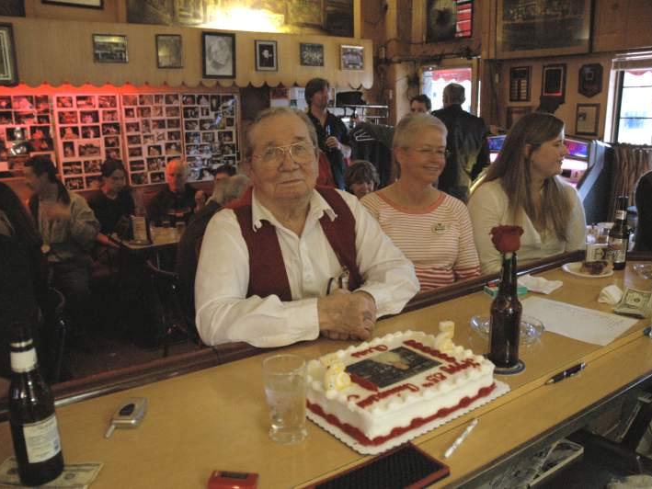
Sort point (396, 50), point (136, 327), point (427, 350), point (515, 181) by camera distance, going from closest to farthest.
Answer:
1. point (427, 350)
2. point (515, 181)
3. point (136, 327)
4. point (396, 50)

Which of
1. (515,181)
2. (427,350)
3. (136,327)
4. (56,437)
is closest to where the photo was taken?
(56,437)

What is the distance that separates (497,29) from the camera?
26.4ft

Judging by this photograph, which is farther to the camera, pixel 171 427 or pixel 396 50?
pixel 396 50

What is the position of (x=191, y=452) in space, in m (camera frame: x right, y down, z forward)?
(-0.26, 0.40, 1.07)

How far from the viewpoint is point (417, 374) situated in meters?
1.25

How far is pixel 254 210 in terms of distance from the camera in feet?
6.26

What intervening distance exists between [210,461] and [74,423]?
13.6 inches

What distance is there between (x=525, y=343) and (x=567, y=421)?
0.38m

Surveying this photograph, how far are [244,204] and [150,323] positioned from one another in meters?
2.73

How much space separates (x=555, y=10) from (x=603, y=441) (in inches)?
276

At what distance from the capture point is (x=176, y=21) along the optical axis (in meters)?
6.28

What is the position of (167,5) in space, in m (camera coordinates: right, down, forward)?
(-1.76, -2.66, 6.21)

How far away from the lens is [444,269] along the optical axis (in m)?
2.58

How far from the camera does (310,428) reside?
3.79ft

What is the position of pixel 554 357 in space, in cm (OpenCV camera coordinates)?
(59, 29, 147)

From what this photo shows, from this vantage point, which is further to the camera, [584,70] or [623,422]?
[584,70]

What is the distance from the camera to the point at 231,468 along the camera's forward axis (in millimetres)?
1023

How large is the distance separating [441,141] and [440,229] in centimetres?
43

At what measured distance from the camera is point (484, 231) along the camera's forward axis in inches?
110

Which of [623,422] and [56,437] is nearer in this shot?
[56,437]

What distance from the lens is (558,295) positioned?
1.97m

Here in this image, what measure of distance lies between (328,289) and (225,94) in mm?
5472
